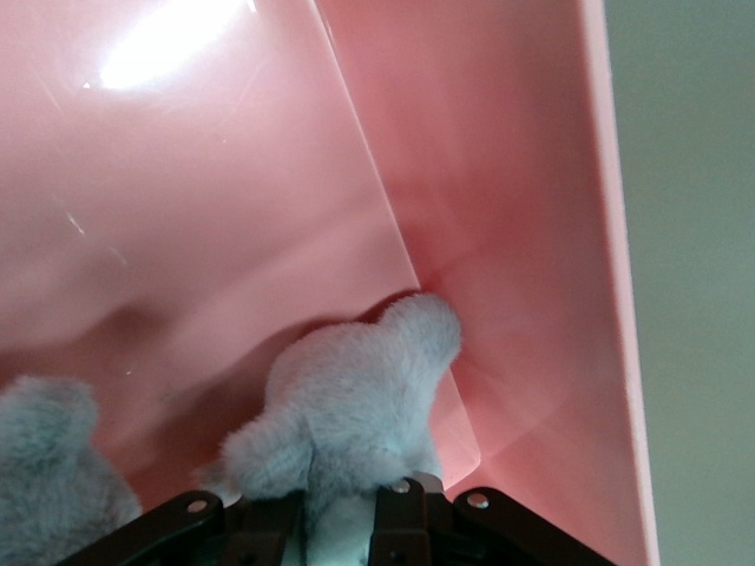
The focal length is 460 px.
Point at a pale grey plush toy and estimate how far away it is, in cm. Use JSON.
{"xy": [342, 430], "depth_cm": 11.5}
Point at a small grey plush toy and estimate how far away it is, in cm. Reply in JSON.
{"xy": [64, 498], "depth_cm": 11.7}
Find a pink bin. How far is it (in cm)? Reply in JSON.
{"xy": [229, 193], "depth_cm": 14.7}
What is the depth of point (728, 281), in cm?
26.8
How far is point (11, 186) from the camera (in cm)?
12.5
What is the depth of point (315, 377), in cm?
12.6
